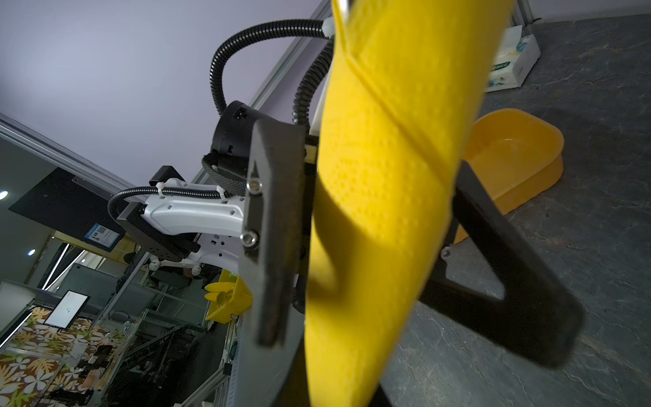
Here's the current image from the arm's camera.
Depth to the point at x=103, y=201, please.
A: 374 millimetres
B: 681 millimetres
C: 206 millimetres
Answer: B
Depth to the point at x=227, y=194, please.
A: 143 millimetres
B: 70 millimetres
C: 292 millimetres
D: 595 millimetres
Answer: C
Depth to the point at x=73, y=152, please.
A: 146 millimetres
B: 579 millimetres
C: 73 millimetres
D: 291 millimetres
Answer: B
Depth to the point at x=581, y=28, please.
A: 207 millimetres
B: 456 millimetres
C: 1002 millimetres
Answer: B
Depth to the point at x=478, y=390, please.
A: 293 millimetres
B: 542 millimetres
Answer: A
Depth to the point at x=509, y=386, please.
A: 476 millimetres
B: 276 millimetres
C: 822 millimetres
Answer: B
What is the distance between the camera and the point at x=86, y=160?
A: 158 millimetres
B: 306 millimetres
C: 1146 millimetres
D: 592 millimetres
Answer: D
Give an estimate of the distance between the point at x=478, y=390 and the point at x=73, y=152.
A: 1938 millimetres
B: 948 millimetres
C: 3963 millimetres
Answer: B
